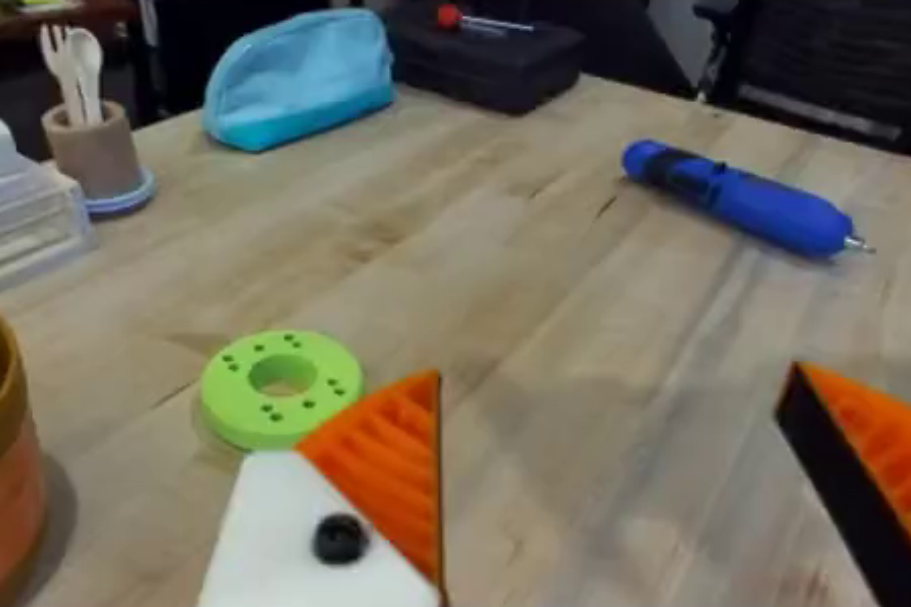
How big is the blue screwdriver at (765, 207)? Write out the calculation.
Physical size ≈ 22.4 cm
Edge pixels: (625, 151), (873, 251)
Size in the image = sqrt((873 - 625)^2 + (251 - 151)^2) = 267 px
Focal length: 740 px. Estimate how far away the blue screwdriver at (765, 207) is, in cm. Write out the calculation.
Distance = focal length * physical size / size in the image = 740 * 22.4 / 267 = 62.1 cm
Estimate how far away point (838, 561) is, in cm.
36.0
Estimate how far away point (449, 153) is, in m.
0.713
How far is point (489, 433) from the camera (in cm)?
41.2
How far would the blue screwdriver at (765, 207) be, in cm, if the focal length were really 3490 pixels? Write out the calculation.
Distance = focal length * physical size / size in the image = 3490 * 22.4 / 267 = 292.8 cm
